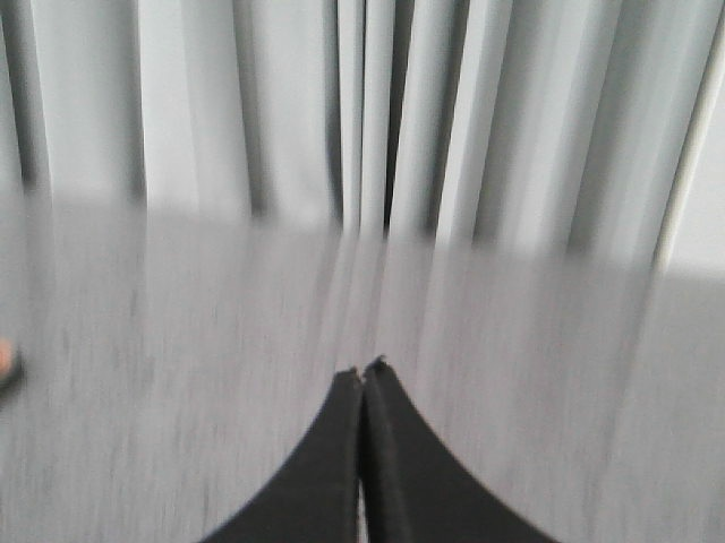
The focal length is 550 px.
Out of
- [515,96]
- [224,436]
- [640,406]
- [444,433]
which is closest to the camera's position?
[224,436]

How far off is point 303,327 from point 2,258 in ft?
0.894

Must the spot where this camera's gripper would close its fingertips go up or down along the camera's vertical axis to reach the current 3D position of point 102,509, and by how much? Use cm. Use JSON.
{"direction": "down", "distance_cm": 7.2}

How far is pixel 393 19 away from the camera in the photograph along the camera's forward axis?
24.21 inches

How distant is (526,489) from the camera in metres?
0.269

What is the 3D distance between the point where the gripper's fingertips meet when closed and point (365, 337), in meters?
0.286

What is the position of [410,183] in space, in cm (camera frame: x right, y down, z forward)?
(5.3, -9.1, 66.6)

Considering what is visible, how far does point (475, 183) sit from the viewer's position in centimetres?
65.8

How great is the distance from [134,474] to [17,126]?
23.86 inches

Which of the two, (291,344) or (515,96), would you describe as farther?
(515,96)

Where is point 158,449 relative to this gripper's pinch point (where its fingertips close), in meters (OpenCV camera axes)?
(-0.101, 0.060, 0.152)

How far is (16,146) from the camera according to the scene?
693mm

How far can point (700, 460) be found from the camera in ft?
0.997

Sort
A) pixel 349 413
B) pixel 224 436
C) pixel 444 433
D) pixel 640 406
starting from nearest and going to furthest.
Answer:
1. pixel 349 413
2. pixel 224 436
3. pixel 444 433
4. pixel 640 406

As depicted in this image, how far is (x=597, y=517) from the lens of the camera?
25.5cm

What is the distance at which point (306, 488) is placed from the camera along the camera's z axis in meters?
0.072

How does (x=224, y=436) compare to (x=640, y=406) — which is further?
(x=640, y=406)

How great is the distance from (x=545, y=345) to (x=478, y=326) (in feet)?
0.170

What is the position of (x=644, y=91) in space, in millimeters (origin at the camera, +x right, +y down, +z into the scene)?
(308, -188, 622)

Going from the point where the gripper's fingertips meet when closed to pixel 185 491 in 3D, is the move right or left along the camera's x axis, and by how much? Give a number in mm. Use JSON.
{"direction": "left", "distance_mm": 80}

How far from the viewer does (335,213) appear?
70.5 cm

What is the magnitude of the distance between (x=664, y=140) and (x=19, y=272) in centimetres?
65.7

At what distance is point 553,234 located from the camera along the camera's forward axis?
0.679 m

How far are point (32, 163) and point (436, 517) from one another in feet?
2.574

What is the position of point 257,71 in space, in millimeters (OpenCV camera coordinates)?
(-131, -227, 671)

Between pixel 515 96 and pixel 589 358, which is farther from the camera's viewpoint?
pixel 515 96

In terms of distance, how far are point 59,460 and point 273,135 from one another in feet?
1.638
